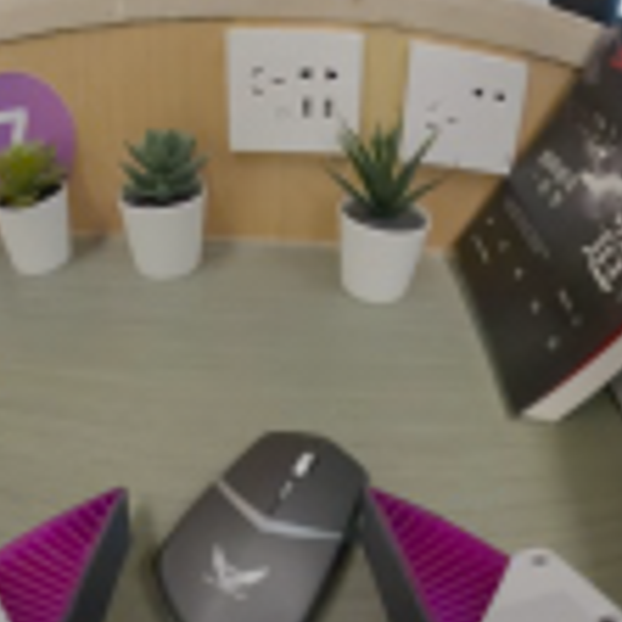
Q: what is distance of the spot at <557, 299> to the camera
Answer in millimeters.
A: 254 millimeters
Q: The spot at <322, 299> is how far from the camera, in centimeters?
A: 32.7 centimeters
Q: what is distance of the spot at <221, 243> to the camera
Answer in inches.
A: 14.8 inches
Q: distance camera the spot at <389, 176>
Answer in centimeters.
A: 29.6 centimeters
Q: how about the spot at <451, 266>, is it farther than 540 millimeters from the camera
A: No
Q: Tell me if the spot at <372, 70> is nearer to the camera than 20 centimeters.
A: No
